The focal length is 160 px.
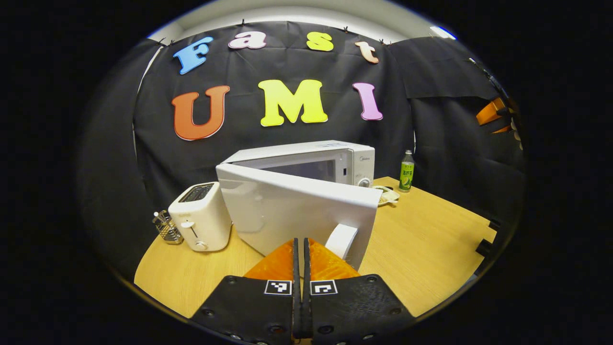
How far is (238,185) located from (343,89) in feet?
2.84

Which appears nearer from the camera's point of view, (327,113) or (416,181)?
(327,113)

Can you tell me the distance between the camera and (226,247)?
0.35 metres

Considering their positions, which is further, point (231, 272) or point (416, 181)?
point (416, 181)

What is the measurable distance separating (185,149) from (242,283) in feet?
2.53

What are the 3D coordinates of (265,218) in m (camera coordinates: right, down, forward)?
(-0.060, 0.074, 0.220)

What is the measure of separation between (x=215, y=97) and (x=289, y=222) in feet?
2.52

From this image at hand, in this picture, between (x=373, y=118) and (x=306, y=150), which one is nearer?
(x=306, y=150)

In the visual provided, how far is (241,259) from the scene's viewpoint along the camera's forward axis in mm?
312

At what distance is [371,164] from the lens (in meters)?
0.40

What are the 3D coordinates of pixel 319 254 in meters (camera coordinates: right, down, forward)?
(0.012, 0.072, 0.108)

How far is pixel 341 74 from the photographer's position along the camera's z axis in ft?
2.40

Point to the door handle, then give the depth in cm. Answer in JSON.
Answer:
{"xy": [342, 241], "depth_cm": 12.7}

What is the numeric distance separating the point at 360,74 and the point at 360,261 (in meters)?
1.09

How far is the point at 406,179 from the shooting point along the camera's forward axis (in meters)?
0.57

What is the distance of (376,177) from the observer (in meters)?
0.92

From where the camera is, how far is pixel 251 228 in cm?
27.2

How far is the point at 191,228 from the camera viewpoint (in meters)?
0.28
